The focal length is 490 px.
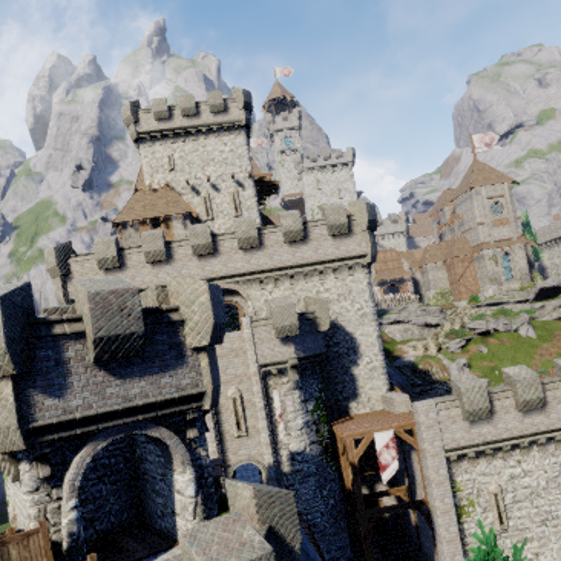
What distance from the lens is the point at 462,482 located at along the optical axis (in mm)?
25814

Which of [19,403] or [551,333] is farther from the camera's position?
[551,333]

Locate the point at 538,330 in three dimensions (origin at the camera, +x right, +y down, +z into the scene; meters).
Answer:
(32.42, 6.52, 62.23)

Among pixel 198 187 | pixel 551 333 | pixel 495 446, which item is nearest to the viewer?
pixel 495 446

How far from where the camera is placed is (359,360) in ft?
106

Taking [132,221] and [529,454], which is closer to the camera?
[529,454]

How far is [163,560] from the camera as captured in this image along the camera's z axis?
42.4ft

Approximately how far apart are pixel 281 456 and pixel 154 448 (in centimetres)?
1352

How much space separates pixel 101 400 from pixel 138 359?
1.43m

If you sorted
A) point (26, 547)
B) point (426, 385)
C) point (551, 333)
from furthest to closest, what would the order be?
point (551, 333) → point (426, 385) → point (26, 547)

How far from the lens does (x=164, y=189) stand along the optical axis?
44704mm

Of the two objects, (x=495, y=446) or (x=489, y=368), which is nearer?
(x=495, y=446)

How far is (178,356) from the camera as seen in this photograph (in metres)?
13.7

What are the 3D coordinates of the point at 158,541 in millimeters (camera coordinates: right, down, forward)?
(-3745, 8018, 14275)

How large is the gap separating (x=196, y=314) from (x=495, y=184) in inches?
2704

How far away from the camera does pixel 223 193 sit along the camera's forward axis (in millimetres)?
45744

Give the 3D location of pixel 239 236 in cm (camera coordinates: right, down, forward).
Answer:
(-268, -269, 3195)

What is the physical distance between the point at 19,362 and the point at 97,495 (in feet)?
23.0

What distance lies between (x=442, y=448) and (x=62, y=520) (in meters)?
20.0

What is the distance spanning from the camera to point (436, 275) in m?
75.9

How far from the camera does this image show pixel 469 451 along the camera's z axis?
2568 centimetres

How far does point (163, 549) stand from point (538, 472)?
21812mm

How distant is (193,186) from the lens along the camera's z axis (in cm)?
4558
